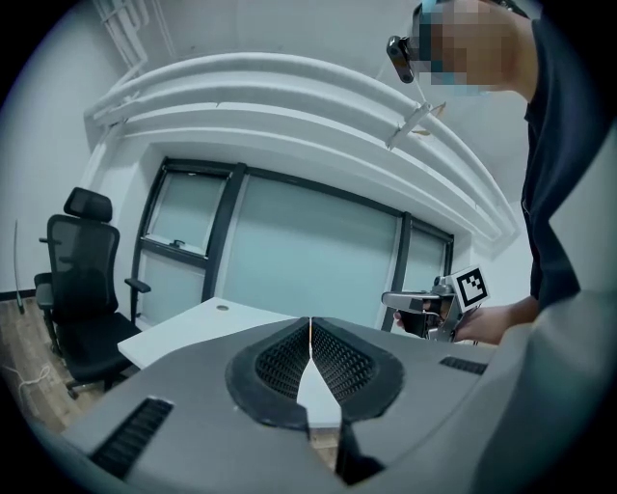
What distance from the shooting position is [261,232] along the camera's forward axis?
1.25 meters

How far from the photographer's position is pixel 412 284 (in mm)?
1444

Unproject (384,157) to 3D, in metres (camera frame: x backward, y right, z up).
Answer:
(-1.020, 0.618, 0.733)

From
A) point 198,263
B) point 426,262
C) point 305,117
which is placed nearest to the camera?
point 305,117

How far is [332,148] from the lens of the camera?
40.56 inches

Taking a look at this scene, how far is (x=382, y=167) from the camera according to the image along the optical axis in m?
1.09

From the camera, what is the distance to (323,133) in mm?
937

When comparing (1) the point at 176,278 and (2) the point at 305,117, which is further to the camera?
(1) the point at 176,278

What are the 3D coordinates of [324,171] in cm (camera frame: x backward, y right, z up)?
(-108.2, 11.8, 59.8)

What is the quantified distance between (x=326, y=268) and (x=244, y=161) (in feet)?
4.00

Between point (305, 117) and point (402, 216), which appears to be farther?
point (402, 216)

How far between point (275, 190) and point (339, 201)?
0.62m

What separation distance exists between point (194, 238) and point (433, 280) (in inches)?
107.34

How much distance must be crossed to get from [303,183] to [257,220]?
0.53 m

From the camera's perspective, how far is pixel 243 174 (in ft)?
3.85

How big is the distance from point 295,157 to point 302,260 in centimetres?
84.6

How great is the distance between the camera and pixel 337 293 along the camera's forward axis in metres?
1.32

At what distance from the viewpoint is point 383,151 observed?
97.1 centimetres

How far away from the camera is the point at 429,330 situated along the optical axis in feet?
0.65

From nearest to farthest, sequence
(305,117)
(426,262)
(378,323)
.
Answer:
(305,117), (378,323), (426,262)

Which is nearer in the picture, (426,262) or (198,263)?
(198,263)

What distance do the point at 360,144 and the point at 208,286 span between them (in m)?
1.68

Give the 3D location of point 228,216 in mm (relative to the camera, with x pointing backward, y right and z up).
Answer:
(-1145, -694, 253)
